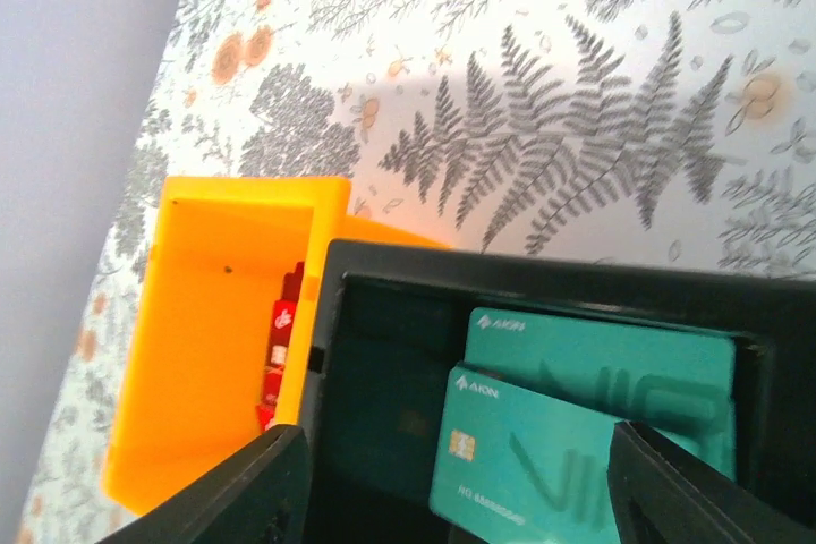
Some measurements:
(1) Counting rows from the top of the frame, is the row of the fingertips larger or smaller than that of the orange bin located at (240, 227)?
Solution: larger
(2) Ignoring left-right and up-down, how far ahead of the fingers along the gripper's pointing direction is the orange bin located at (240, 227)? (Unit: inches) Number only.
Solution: 5.3
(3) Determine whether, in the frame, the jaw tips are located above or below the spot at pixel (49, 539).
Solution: above
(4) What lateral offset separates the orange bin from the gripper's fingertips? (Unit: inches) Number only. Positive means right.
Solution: -4.1
